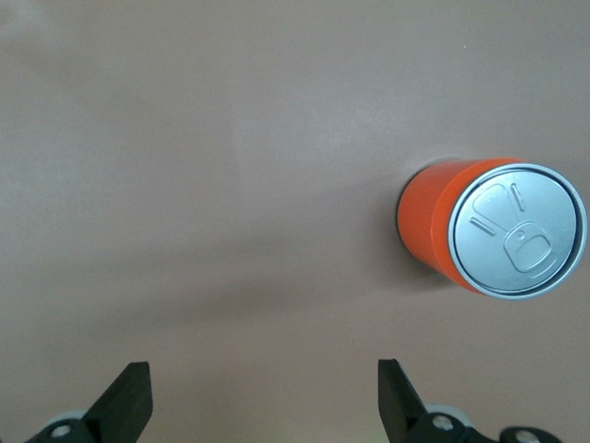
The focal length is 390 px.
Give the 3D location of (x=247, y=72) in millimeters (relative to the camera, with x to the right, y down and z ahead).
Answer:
(-78, -245, 633)

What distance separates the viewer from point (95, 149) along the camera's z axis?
64.9 cm

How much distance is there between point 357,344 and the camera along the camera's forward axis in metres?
0.694

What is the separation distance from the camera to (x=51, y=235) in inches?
26.30

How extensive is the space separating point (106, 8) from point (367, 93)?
447 mm

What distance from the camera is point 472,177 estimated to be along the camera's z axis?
467 millimetres

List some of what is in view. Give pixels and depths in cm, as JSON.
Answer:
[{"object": "upright orange can", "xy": [487, 228], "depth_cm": 46.1}]

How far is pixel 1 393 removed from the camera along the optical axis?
0.708 metres

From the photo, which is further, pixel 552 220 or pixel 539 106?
pixel 539 106

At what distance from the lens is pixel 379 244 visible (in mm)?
670

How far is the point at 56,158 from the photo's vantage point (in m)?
0.651

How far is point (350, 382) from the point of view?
703mm

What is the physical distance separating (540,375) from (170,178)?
75.0 centimetres

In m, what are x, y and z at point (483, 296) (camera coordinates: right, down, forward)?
(0.334, 0.133, 0.681)

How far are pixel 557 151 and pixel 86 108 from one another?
795 millimetres

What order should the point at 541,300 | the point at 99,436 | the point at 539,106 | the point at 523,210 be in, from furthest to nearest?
1. the point at 541,300
2. the point at 539,106
3. the point at 523,210
4. the point at 99,436

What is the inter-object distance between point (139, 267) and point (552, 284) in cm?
62.4

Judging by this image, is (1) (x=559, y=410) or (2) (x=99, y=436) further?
(1) (x=559, y=410)
